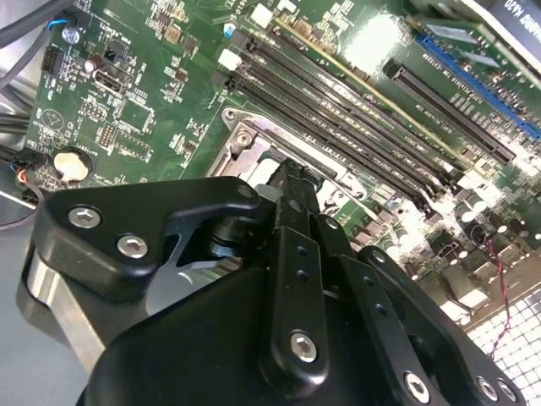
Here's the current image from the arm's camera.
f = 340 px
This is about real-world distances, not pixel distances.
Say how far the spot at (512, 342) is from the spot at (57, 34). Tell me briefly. Approximately 311 millimetres.
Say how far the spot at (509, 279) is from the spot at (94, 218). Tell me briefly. Approximately 252 millimetres.
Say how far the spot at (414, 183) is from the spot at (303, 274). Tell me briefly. Approximately 151 millimetres.
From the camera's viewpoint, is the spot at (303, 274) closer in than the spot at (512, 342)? yes
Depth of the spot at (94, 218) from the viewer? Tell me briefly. Roughly 72 millimetres.
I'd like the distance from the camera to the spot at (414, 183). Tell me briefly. It's roughly 208 millimetres from the lens.
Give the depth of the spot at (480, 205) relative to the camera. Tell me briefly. Looks like 207 millimetres.
